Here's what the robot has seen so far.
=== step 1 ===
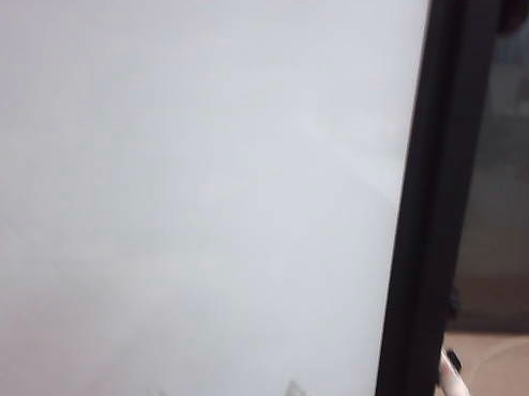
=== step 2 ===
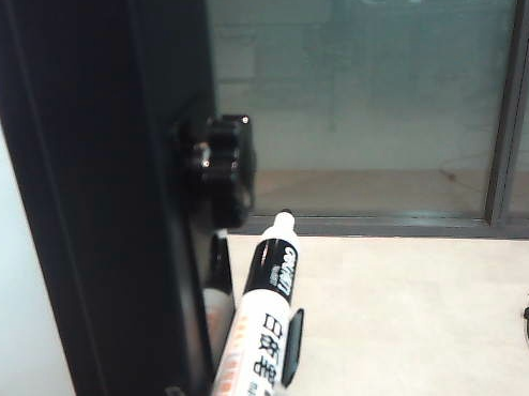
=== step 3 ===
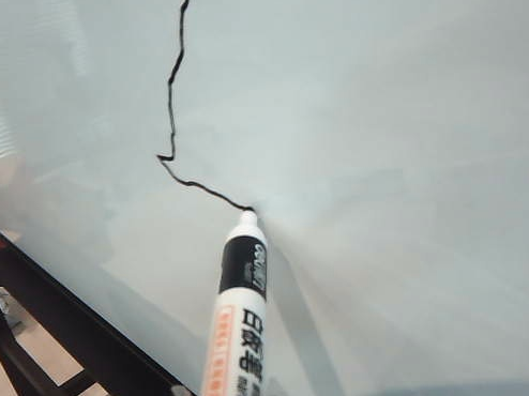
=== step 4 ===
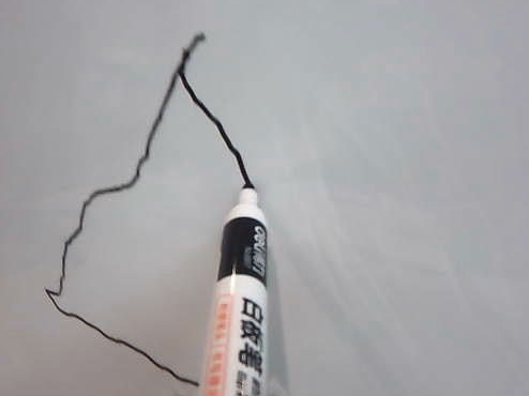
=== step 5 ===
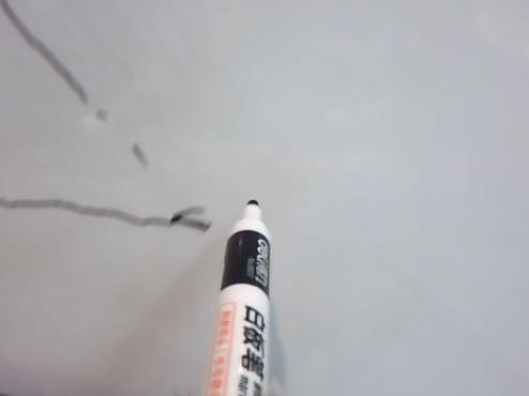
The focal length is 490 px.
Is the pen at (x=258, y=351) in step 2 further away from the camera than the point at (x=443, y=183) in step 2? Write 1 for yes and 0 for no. 0
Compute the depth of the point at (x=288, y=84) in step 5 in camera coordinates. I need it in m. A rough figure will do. The camera is 0.2 meters from the point at (x=288, y=84) in step 5.
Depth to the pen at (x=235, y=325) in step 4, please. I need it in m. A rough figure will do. 0.1 meters.
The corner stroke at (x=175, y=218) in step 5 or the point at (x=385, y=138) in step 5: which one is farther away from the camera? The corner stroke at (x=175, y=218) in step 5 is further.
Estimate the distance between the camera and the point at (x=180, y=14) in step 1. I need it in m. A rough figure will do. 0.3 meters.
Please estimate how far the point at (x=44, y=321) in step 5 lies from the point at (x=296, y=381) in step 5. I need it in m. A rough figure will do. It's about 0.2 meters.
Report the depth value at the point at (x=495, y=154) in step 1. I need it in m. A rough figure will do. About 1.9 meters from the camera.
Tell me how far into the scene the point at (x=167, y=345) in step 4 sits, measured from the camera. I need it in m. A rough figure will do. Close to 0.2 meters.
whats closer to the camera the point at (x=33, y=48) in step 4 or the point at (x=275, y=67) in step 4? The point at (x=275, y=67) in step 4 is closer to the camera.
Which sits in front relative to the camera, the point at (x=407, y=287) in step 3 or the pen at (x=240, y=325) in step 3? The pen at (x=240, y=325) in step 3, I think.
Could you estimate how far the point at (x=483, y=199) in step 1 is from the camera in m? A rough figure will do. Looks like 2.0 meters.
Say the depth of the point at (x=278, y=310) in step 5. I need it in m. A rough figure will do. 0.3 meters.
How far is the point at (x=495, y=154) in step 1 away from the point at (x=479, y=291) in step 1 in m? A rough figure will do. Best guess: 0.6 meters.
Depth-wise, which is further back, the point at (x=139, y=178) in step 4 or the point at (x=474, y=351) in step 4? the point at (x=139, y=178) in step 4
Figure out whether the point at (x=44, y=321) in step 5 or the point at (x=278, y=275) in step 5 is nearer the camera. The point at (x=278, y=275) in step 5 is closer.
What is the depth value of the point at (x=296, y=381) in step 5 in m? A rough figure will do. It's 0.3 meters away.
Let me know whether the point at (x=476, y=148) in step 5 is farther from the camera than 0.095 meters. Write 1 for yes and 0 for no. 1
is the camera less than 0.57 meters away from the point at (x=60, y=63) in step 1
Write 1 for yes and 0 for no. 1
